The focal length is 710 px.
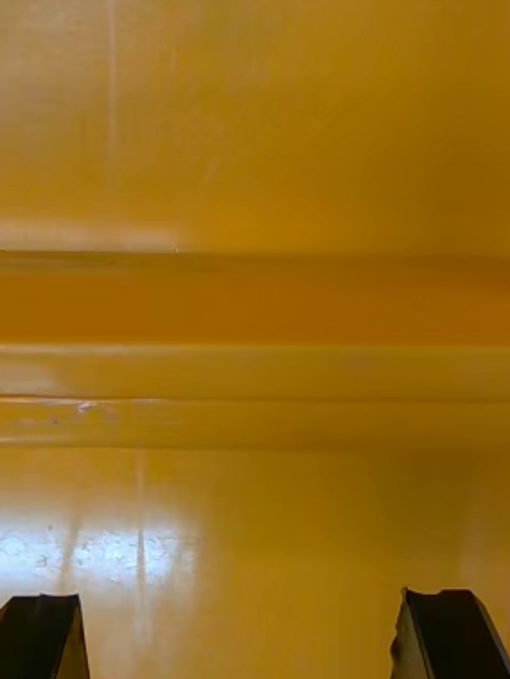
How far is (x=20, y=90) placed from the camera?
211mm

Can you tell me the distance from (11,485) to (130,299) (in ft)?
0.342

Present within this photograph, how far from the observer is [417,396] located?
0.599 ft

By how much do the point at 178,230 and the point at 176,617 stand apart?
0.515 feet

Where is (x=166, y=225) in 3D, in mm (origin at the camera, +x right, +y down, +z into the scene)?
(-29, -37, 228)

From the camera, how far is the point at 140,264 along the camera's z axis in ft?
0.752

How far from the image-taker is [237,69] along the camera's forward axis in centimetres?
21.1

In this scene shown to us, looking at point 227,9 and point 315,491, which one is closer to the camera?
point 227,9

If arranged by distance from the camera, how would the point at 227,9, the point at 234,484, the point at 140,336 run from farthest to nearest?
the point at 234,484 → the point at 227,9 → the point at 140,336

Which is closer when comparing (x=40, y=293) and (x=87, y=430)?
(x=87, y=430)

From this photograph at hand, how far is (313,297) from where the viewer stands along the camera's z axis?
0.207 m

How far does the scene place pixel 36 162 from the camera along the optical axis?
21.9 centimetres

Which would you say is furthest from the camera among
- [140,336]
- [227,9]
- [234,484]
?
[234,484]

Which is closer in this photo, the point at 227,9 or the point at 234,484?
the point at 227,9

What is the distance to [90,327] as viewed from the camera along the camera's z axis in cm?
18.4

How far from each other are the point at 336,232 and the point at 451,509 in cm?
11.8

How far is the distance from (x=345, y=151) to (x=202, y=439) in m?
0.102

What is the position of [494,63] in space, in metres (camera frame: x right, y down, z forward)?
(0.074, -0.085, 0.212)

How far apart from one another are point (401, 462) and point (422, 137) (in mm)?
118

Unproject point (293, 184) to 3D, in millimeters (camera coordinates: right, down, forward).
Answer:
(12, -50, 224)

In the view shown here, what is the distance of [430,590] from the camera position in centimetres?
28.7

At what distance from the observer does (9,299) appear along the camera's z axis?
0.201m

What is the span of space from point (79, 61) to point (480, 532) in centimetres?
22.3
